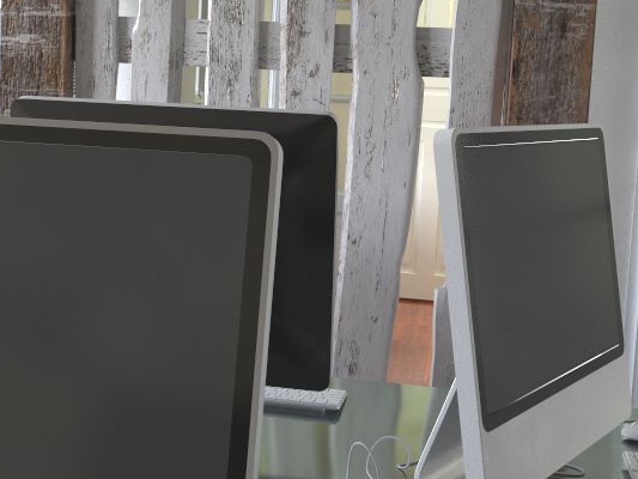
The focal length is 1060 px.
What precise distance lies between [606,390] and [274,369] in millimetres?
463

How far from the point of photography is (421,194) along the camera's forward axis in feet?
20.0

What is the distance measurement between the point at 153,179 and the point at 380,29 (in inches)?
68.7

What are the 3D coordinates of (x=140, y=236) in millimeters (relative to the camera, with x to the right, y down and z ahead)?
(-152, -3, 896)

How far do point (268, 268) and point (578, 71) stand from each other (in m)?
1.76

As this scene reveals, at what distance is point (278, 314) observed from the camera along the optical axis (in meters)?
1.54

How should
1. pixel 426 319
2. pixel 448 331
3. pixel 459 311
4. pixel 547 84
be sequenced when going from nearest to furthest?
pixel 459 311 < pixel 547 84 < pixel 448 331 < pixel 426 319

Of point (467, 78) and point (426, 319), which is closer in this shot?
point (467, 78)

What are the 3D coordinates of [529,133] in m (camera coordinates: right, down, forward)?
(0.26, -0.13, 1.31)

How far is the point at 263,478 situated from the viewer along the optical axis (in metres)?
1.42

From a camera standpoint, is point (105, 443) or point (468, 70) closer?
point (105, 443)

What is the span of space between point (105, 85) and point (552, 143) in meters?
1.58

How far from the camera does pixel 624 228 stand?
2.50 metres

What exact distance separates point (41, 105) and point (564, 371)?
806mm

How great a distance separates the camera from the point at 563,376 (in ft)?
4.43

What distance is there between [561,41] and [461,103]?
10.7 inches

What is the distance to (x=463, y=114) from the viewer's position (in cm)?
256

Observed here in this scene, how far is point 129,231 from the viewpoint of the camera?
898 millimetres

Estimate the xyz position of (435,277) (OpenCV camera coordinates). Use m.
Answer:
(0.66, 0.21, 6.14)

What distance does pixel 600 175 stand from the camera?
1.51 metres

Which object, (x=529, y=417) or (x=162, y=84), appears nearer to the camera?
(x=529, y=417)

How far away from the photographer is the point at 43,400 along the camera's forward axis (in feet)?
2.96

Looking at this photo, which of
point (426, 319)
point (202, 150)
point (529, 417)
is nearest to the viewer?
point (202, 150)
